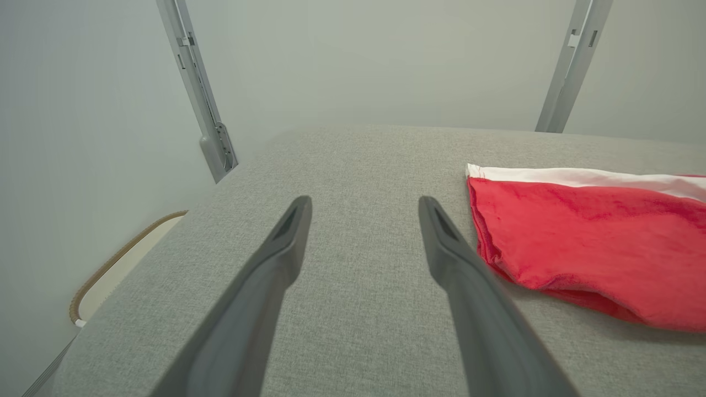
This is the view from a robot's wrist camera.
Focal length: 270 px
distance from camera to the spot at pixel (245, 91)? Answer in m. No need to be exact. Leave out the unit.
0.81
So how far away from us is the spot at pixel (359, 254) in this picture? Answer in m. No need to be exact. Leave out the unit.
0.24
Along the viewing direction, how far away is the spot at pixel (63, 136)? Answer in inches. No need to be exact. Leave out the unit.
17
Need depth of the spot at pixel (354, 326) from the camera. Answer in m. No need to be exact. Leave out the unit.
0.19
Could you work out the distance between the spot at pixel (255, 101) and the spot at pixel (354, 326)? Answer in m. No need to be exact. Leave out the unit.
0.79
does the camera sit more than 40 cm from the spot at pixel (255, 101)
Yep.
